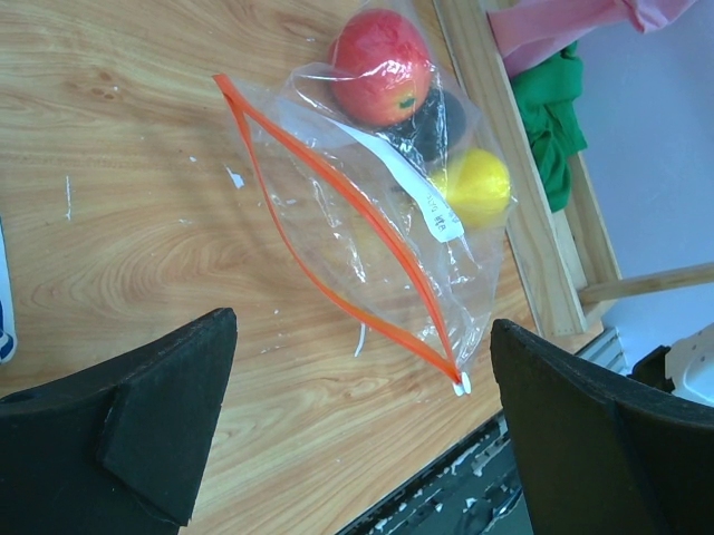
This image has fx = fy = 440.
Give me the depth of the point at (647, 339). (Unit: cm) Maybe 73.6 cm.
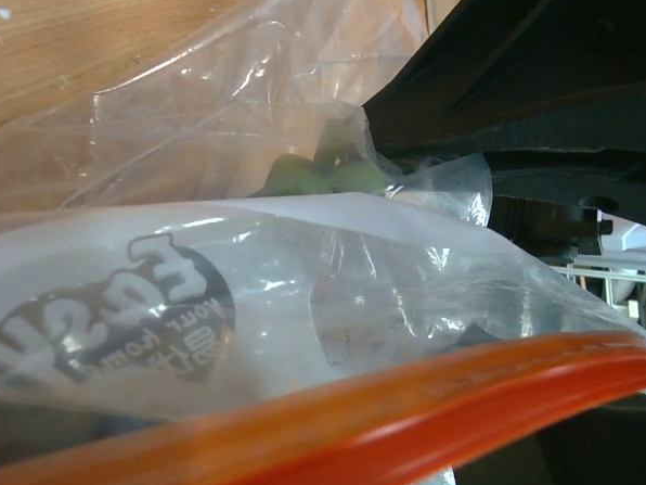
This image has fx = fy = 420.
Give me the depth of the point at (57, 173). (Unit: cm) Maybe 10.1 cm.
